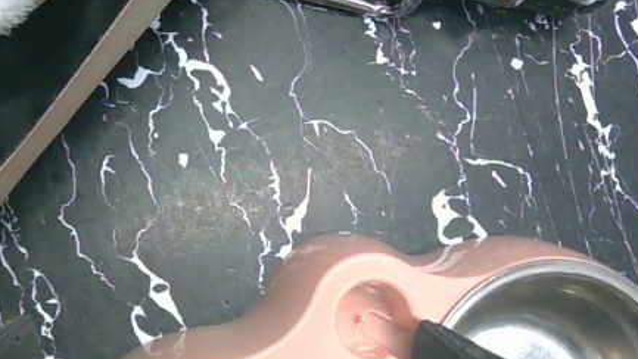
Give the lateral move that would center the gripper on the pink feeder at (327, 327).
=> Right: 4.3cm.
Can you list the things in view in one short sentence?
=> There is a pink feeder with a metal bowl, a dark marbled surface with white veins, a tan strip, a bit of white fluffy material and some dark and shiny items at the top edge.
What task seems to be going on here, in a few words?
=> Possibly handling a pet feeder
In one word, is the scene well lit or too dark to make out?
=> Lit
